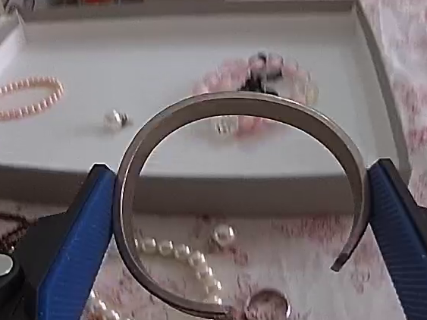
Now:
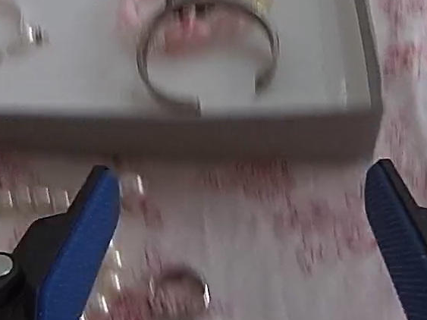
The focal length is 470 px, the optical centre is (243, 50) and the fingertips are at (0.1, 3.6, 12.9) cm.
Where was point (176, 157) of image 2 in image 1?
[254, 215]
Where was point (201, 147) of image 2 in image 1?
[272, 206]
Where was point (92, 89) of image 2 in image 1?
[176, 163]
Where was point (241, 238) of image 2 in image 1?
[310, 269]
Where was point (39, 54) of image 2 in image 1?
[123, 133]
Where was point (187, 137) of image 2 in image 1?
[259, 197]
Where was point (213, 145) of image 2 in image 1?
[281, 204]
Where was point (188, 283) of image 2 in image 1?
[273, 301]
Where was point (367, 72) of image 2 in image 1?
[396, 146]
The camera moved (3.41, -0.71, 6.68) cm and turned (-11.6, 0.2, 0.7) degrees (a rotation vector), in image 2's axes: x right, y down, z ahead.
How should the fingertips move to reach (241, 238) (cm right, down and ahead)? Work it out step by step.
In image 1: (310, 269)
Lens distortion: too large to triangulate
Depth by eye: about 16.5 cm
Right of the camera: about -0.1 cm
Down from the camera: about 7.0 cm
From the fingertips = (right, down, depth) - fingertips = (-0.1, 7.0, 16.5) - (0.1, 3.6, 12.9) = (-0.2, 3.4, 3.6) cm
Would closing now pinch that exact spot? no
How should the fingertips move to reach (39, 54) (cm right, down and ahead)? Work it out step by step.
In image 1: (123, 133)
Lens distortion: too large to triangulate
Depth by eye: about 25.0 cm
Right of the camera: about -11.7 cm
Down from the camera: about 0.2 cm
From the fingertips = (right, down, depth) - fingertips = (-11.7, 0.2, 25.0) - (0.1, 3.6, 12.9) = (-11.8, -3.4, 12.1) cm
Would closing now pinch that exact spot? no
